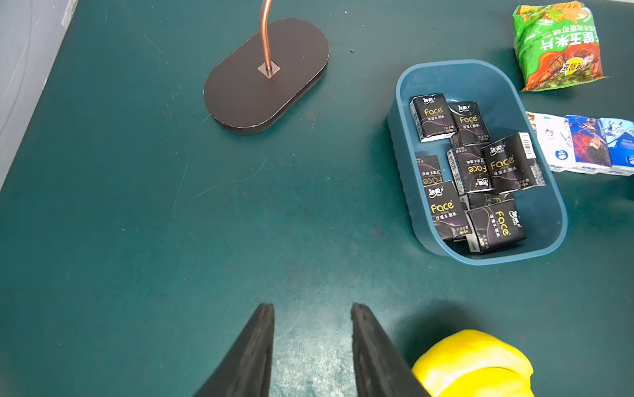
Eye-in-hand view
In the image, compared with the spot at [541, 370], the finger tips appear higher.
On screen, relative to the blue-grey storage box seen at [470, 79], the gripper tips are lower.
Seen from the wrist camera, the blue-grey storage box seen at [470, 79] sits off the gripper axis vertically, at 81 mm up.
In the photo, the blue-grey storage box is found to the right of the gripper.
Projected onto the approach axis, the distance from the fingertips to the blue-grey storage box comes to 268 mm.
